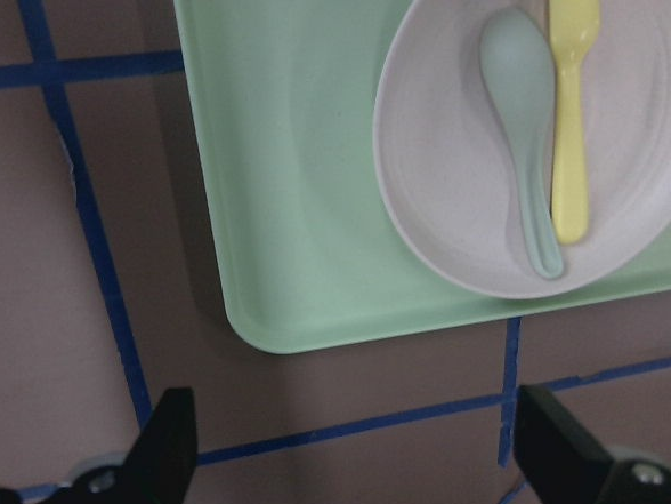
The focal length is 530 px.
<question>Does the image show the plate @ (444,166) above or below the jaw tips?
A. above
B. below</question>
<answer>A. above</answer>
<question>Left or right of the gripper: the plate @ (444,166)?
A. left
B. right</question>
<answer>B. right</answer>
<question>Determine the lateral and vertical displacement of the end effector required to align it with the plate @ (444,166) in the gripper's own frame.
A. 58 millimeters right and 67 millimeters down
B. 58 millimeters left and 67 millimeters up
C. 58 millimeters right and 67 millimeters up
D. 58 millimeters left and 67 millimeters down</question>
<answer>C. 58 millimeters right and 67 millimeters up</answer>
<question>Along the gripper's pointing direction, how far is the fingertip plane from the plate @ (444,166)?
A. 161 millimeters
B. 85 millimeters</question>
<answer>A. 161 millimeters</answer>
